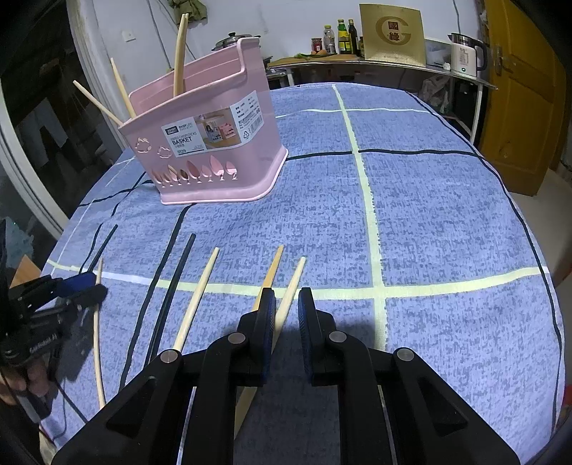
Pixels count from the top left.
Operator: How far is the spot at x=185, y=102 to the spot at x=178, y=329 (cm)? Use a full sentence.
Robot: Taking depth into account, the spot at x=185, y=102 and the spot at x=178, y=329 are 16.4 cm apart.
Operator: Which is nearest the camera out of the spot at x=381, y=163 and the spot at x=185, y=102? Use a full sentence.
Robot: Checking the spot at x=381, y=163 against the spot at x=185, y=102, the one with less depth is the spot at x=185, y=102.
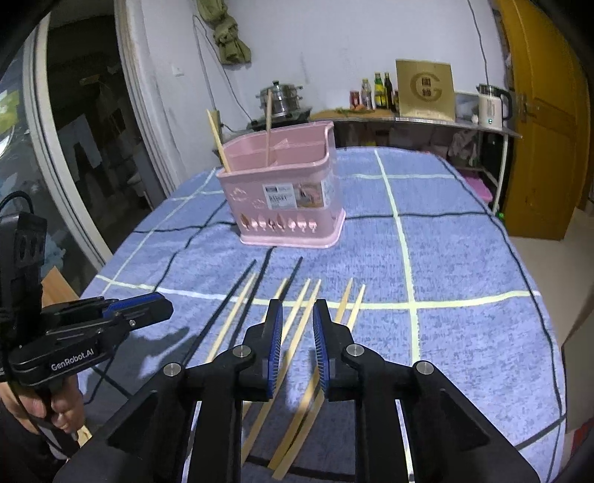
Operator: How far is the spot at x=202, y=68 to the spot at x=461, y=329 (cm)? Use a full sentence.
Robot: Taking depth into account, the spot at x=202, y=68 and the spot at x=461, y=329 are 171.1 cm apart.
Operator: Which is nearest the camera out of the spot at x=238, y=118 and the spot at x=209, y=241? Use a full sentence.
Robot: Checking the spot at x=238, y=118 against the spot at x=209, y=241, the one with less depth is the spot at x=209, y=241.
